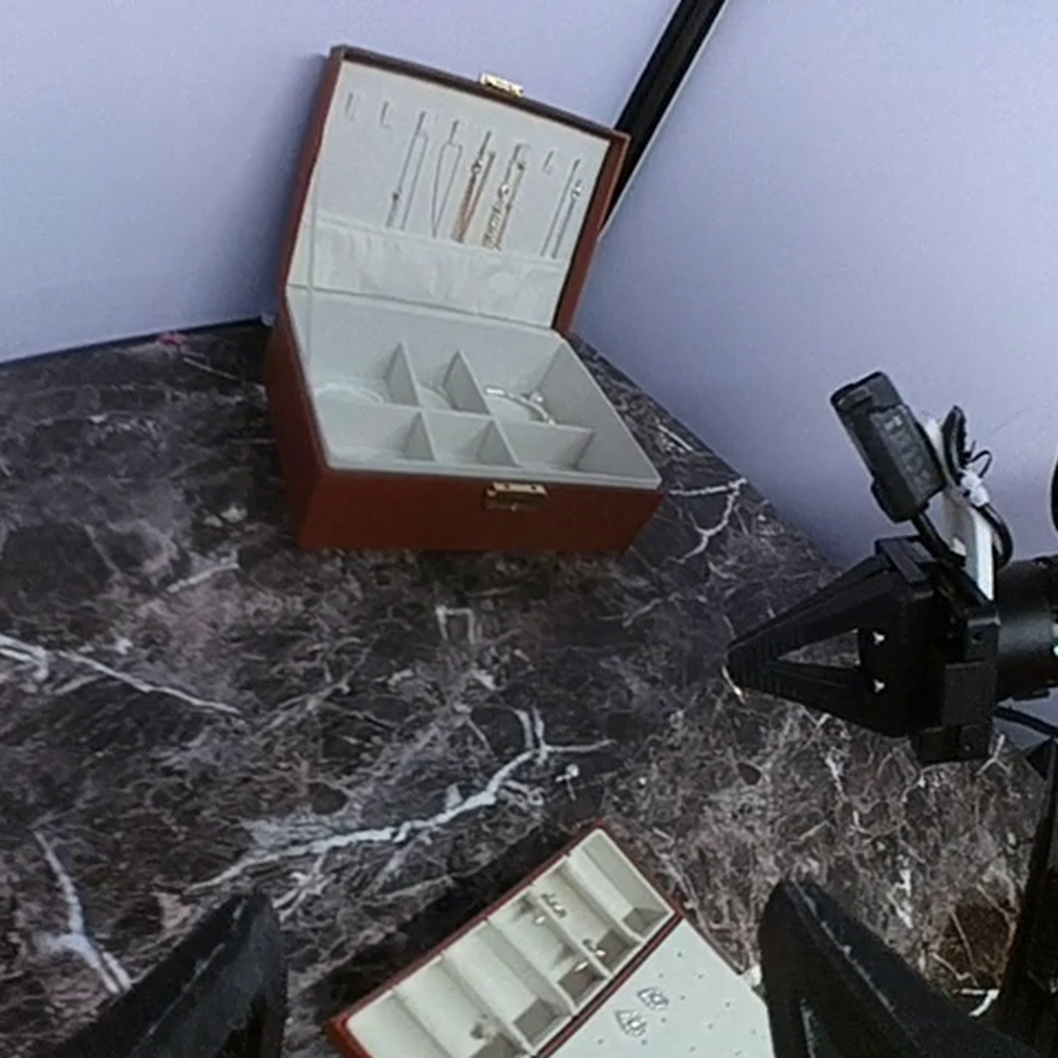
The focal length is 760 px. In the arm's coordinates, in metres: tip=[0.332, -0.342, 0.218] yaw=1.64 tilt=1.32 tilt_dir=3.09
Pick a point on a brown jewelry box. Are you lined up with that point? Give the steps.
Brown jewelry box: pixel (441, 419)
Spot straight below the gripper: below the image
Error right in the image ≈ 0.018 m
Error up in the image ≈ 0.379 m
Image right, in the arm's axes = (cos(yaw), sin(yaw)) = (cos(1.64), sin(1.64)) = (-0.069, 0.998)
Image up, in the arm's axes = (-sin(yaw), cos(yaw)) = (-0.998, -0.069)
Move = error right × image right + error up × image up = 0.018 × (-0.069, 0.998) + 0.379 × (-0.998, -0.069) = (-0.379, -0.008) m
New position = tip + move = (0.332, -0.342) + (-0.379, -0.008) = (-0.047, -0.350) m
Distance to move = √((-0.379)² + (-0.008)²) = 0.379 m
Lined up (within 0.02 m)? 0.379 ≥ 0.02, so no
